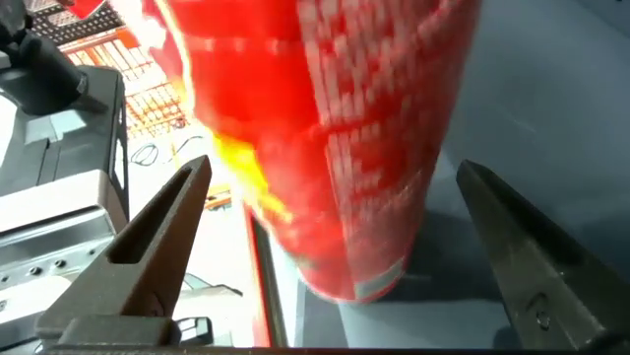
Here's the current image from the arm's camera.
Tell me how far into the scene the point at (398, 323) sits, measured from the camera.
I'd say 0.176 m.
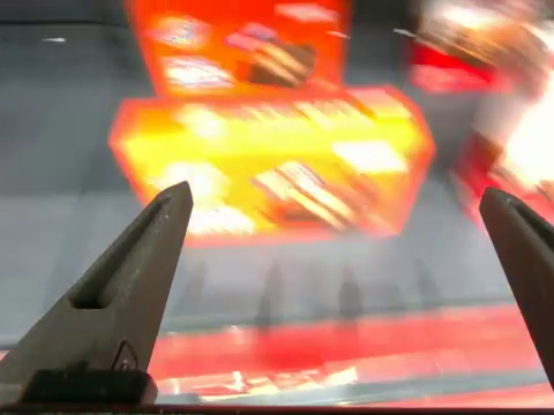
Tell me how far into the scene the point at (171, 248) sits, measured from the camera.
I'd say 0.114 m.
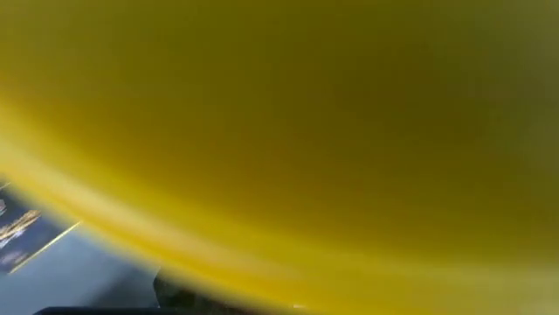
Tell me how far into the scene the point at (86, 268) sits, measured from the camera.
I'd say 0.303 m.
